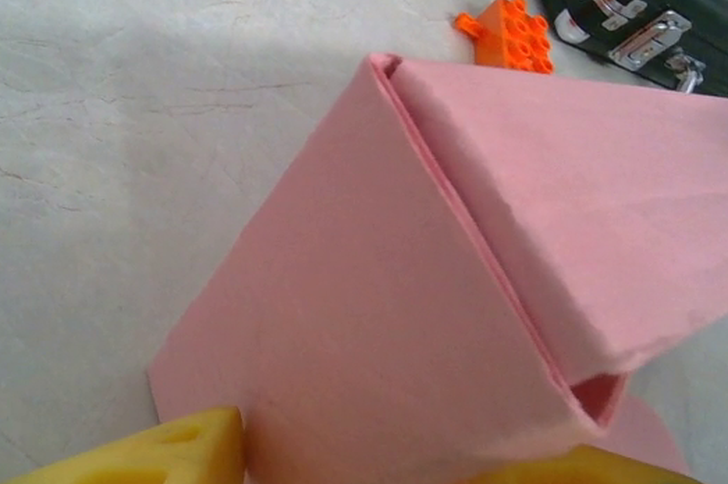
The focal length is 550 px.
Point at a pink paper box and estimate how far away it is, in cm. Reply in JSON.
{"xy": [485, 239], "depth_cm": 5.3}
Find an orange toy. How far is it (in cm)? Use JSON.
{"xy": [510, 38], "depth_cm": 25.8}
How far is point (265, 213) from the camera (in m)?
0.081
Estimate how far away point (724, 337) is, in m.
0.286
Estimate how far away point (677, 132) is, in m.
0.084
